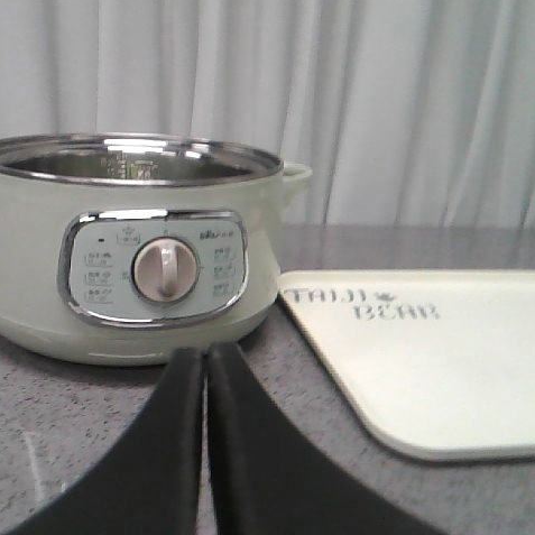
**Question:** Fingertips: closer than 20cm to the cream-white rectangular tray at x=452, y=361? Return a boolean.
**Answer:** False

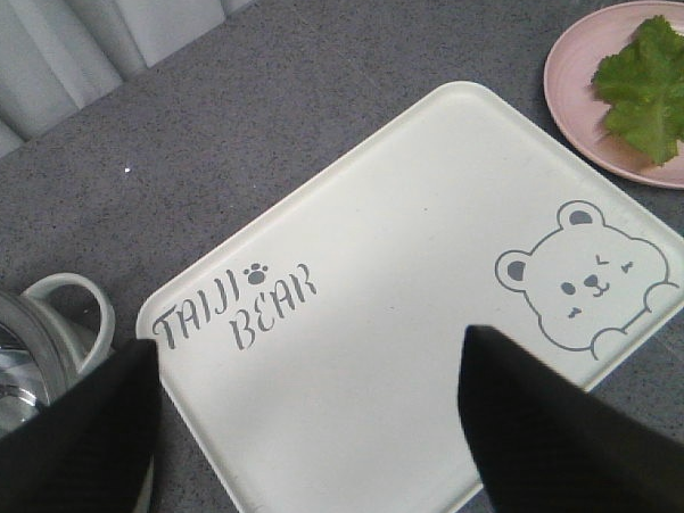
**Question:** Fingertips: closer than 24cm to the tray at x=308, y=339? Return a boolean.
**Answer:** False

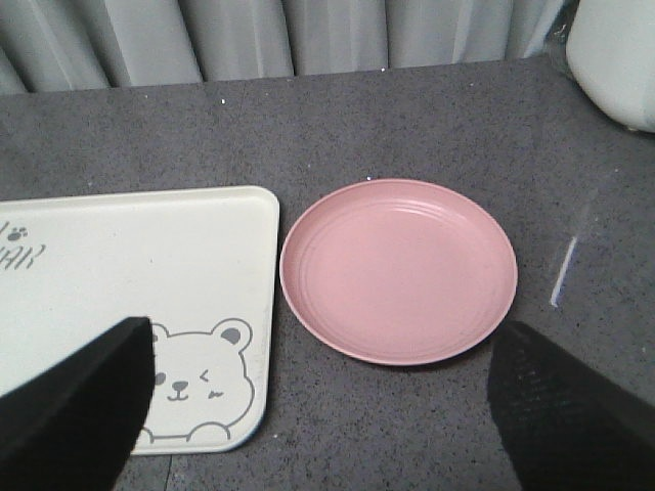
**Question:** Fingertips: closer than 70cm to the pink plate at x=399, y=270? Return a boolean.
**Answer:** True

